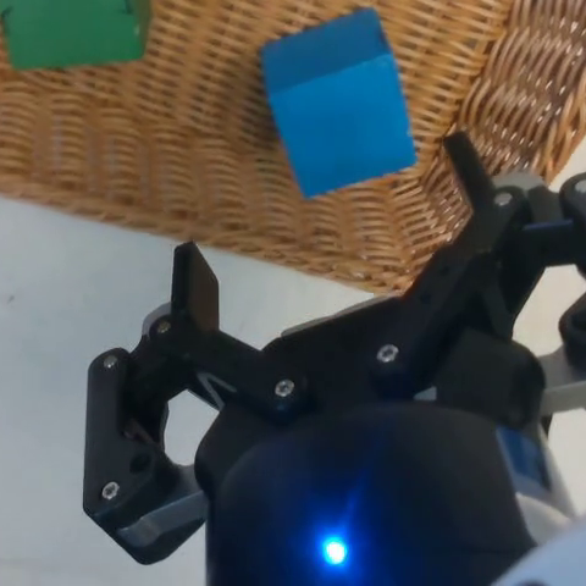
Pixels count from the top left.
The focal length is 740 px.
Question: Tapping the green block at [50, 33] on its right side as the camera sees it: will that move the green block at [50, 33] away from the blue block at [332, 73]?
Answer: yes

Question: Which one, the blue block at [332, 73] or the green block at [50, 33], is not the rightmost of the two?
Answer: the green block

